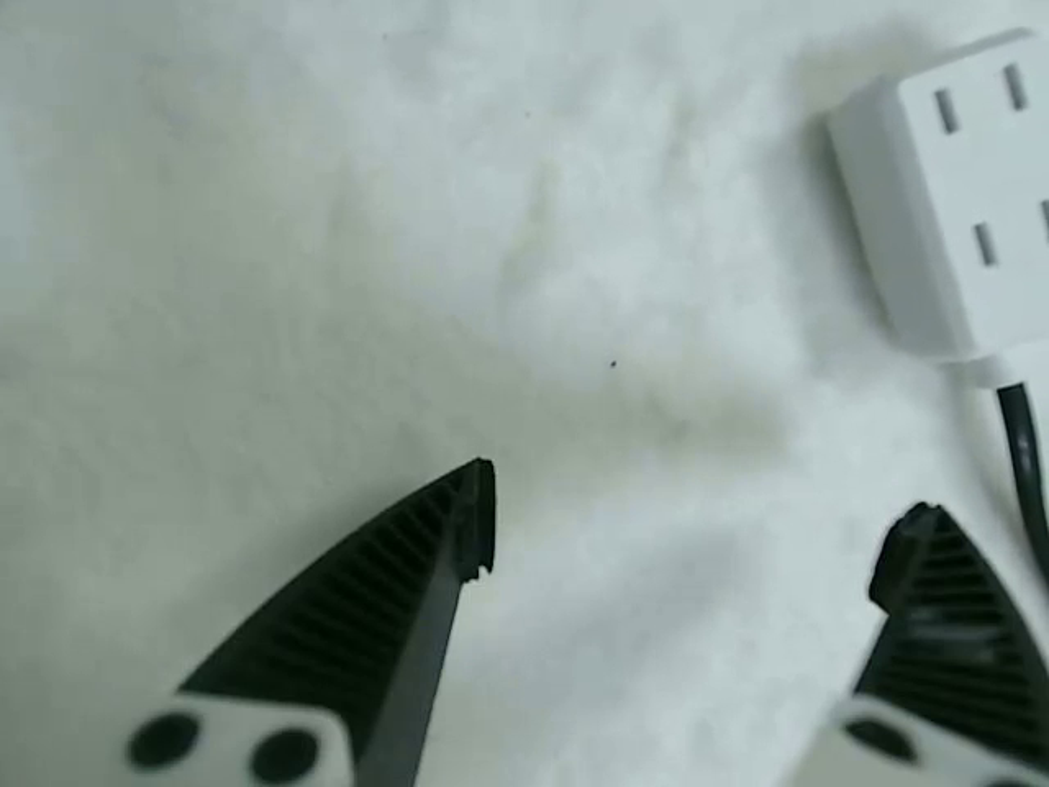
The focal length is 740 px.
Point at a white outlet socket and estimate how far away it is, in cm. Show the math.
Position in the image: (967, 199)
Edge pixels: (934, 67), (998, 348)
Apparent span = √((998 − 934)² + (348 − 67)²) = 288 px
Physical span ≈ 4.8 cm
Depth = focal length × physical span ÷ apparent span = 740 × 4.8 ÷ 288 = 12.3 cm
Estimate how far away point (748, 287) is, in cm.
14.2
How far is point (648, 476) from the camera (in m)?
0.142
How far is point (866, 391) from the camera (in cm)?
14.5
